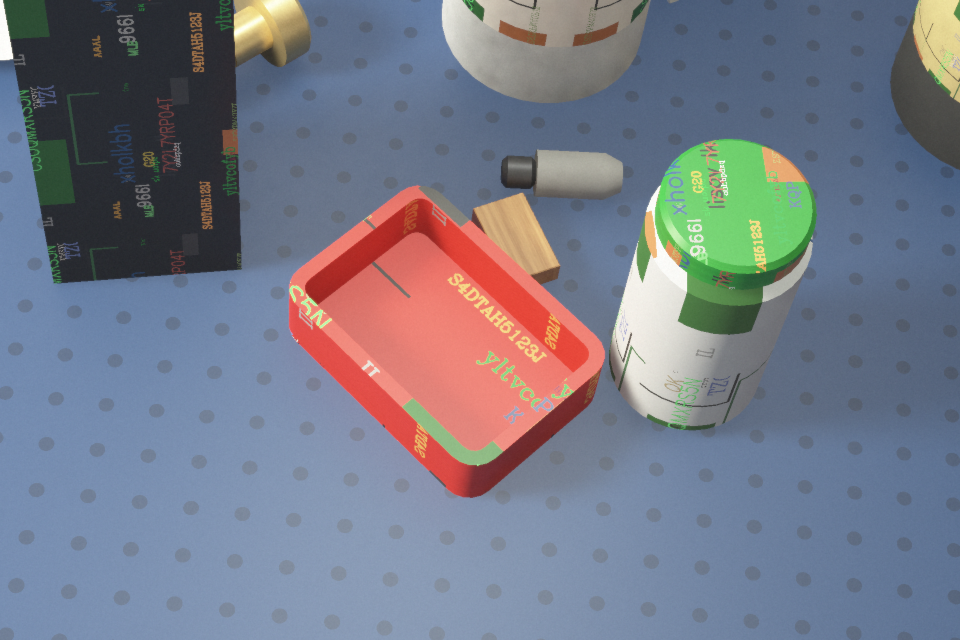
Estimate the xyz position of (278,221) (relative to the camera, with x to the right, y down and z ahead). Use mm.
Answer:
(-82, -40, 889)

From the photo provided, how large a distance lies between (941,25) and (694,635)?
269mm

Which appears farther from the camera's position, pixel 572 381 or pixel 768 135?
pixel 768 135

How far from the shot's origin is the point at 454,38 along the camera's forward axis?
0.928 meters

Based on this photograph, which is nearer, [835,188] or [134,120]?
[134,120]

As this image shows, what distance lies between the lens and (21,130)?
901 millimetres

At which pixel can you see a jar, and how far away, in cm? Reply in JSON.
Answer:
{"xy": [711, 283], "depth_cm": 75.9}

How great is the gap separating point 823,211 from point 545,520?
0.619 feet

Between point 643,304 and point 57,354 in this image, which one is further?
point 57,354

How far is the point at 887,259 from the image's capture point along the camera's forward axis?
903mm

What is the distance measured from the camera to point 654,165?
0.917 metres

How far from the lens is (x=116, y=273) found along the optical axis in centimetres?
86.5

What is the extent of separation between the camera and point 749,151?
773 mm

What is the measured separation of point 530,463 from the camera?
844mm

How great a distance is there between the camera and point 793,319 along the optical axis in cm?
88.6

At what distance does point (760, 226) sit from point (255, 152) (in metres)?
0.244

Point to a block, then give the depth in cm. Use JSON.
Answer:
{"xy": [518, 236], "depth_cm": 88.1}

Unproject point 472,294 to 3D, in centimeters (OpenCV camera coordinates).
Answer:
(-0.3, -1.0, 87.6)

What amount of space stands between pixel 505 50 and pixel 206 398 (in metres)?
0.193
